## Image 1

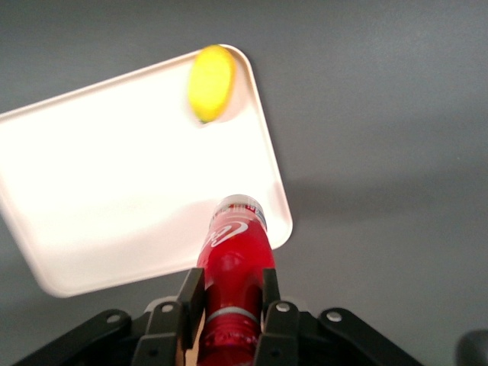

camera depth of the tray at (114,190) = 37.6cm.
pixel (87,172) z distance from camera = 37.0cm.
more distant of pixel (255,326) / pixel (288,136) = Pixel (288,136).
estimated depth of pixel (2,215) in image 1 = 38.8cm.
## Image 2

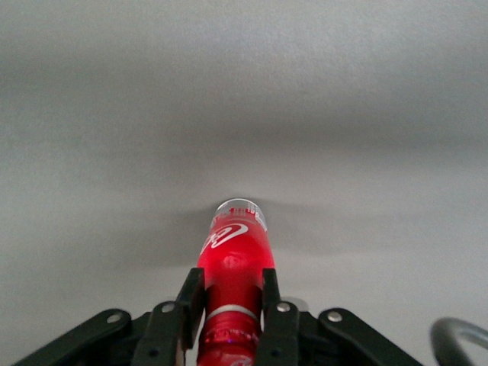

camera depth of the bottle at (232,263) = 16.1cm.
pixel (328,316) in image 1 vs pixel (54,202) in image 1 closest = Pixel (328,316) in image 1.
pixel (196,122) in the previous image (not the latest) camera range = 35.1cm.
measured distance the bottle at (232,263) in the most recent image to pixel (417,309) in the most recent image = 27.6cm.
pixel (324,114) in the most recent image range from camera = 28.1cm.
